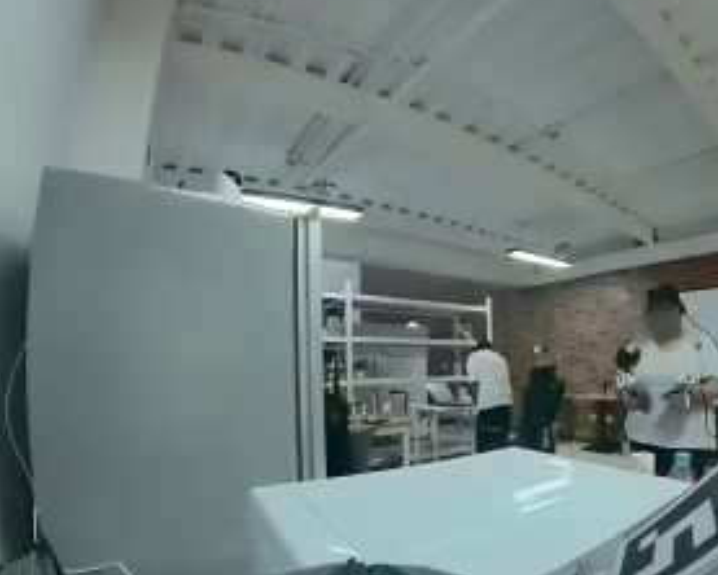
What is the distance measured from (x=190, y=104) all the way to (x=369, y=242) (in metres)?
2.629

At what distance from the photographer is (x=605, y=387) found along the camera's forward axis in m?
4.783

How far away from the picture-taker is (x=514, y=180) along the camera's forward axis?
3538 millimetres

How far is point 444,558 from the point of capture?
261 millimetres

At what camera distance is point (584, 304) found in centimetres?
522.1

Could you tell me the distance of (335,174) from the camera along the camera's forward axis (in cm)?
393.1

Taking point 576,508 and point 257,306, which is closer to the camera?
point 576,508

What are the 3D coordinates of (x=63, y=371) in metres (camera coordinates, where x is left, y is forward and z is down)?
(0.525, 0.585, 0.130)

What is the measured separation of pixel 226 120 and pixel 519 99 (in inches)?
87.83

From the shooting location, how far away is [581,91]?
252.6 cm

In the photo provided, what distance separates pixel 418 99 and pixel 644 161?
2336 millimetres

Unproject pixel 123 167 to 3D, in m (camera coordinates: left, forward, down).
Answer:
(0.852, 1.311, -0.464)

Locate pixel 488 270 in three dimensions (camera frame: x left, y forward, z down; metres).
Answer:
(-1.794, 5.301, -0.266)

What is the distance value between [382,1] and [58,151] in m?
1.770

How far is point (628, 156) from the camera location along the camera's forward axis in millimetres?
3249

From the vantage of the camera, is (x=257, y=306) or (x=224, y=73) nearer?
(x=257, y=306)

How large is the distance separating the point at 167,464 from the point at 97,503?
15.2 cm

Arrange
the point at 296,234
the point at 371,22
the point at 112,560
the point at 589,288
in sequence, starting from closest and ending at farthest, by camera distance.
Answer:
the point at 112,560 < the point at 296,234 < the point at 371,22 < the point at 589,288

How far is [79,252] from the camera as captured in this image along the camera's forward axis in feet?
2.096

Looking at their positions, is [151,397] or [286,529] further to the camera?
[151,397]

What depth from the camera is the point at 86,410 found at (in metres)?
0.595

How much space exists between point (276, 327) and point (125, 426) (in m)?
0.373

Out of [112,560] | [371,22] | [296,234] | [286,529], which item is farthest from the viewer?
[371,22]
